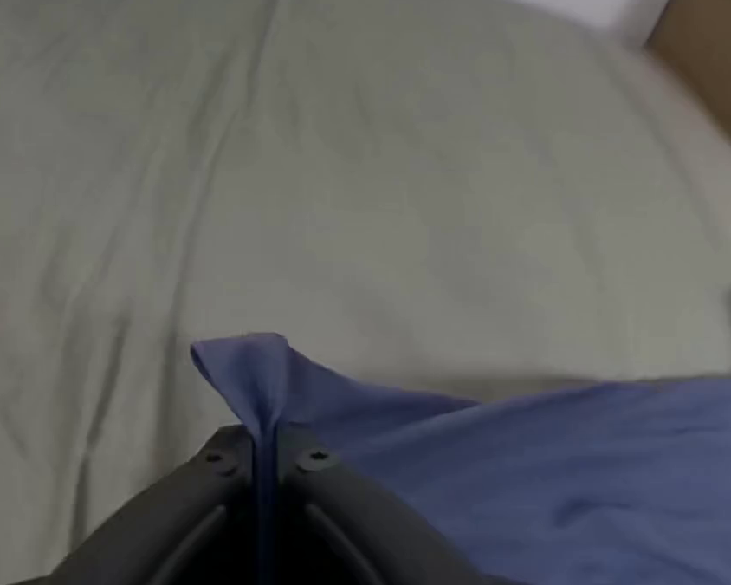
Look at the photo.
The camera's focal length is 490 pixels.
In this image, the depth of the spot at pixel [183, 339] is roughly 0.21 m.
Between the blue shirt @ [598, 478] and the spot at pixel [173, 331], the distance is 0.22 m.
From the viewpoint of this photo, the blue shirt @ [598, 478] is 0.23 m away.
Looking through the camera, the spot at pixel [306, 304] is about 0.24 m away.
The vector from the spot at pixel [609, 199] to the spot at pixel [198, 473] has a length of 0.41 m.
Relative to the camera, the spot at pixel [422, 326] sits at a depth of 0.25 m.
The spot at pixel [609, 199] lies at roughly 0.39 m from the camera.
